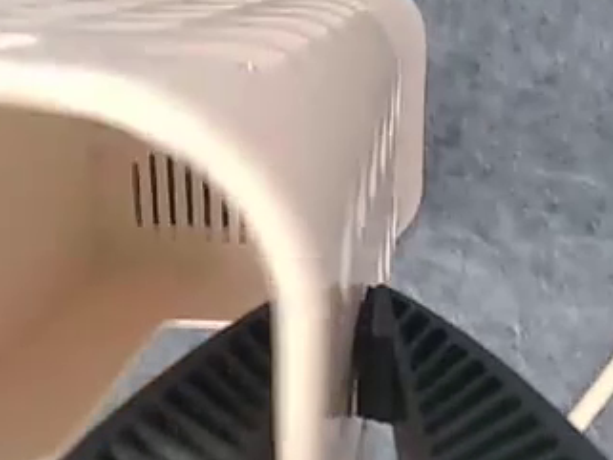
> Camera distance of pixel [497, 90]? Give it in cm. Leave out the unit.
23.0
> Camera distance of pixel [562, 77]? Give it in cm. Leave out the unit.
22.8
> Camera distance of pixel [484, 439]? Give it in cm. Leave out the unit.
9.8
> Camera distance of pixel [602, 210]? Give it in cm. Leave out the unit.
22.6
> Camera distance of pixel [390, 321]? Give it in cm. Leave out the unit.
12.4
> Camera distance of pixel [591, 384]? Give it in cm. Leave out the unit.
22.7
